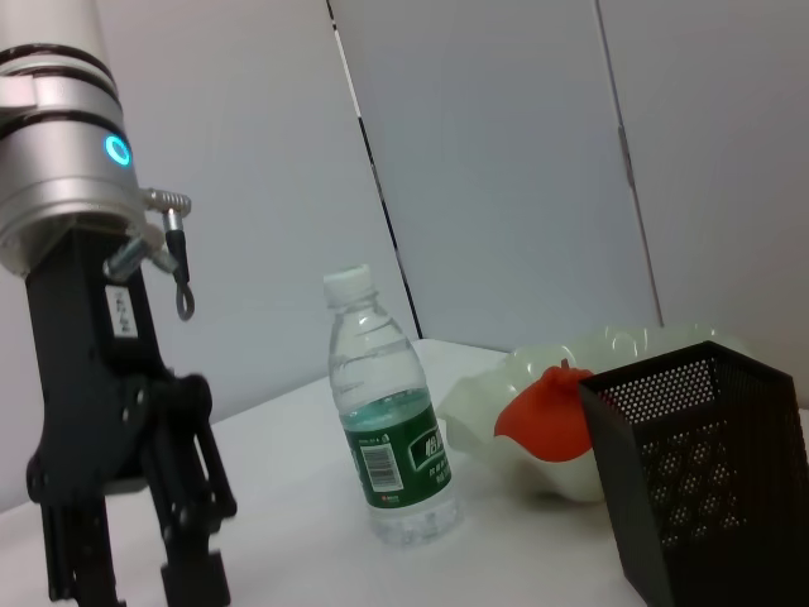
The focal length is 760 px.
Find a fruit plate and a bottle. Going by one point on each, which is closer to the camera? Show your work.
Fruit plate: pixel (470, 410), depth ~ 56.9 cm
Bottle: pixel (377, 378), depth ~ 47.0 cm
Compare the depths: 47.0 < 56.9
Closer to the camera: bottle
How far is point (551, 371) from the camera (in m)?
0.51
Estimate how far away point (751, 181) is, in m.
0.51
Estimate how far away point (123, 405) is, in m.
0.31
